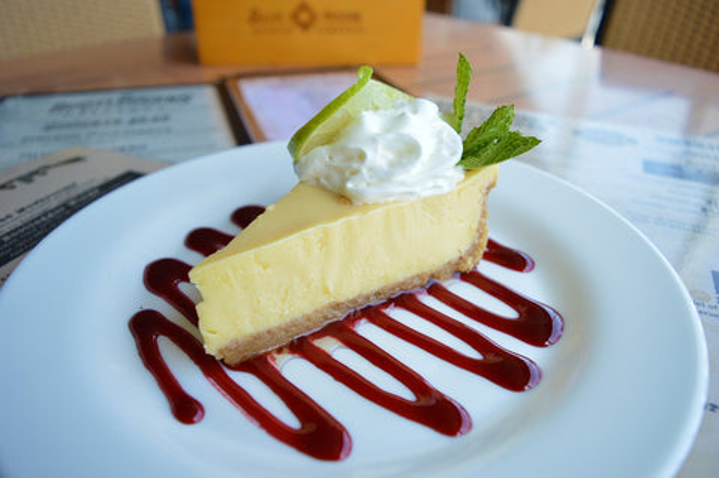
Looking at the slice of lemon tart located at 355,218, how wide is it?
a. 0.011 metres
b. 0.020 metres
c. 0.063 metres
d. 0.035 metres

c

I'd like the real length of the slice of lemon tart located at 355,218, please.
a. 0.076 metres
b. 0.128 metres
c. 0.046 metres
d. 0.027 metres

b

What distance is the slice of lemon tart located at 355,218 from the camera at?
a. 0.373 metres
b. 0.236 metres

b

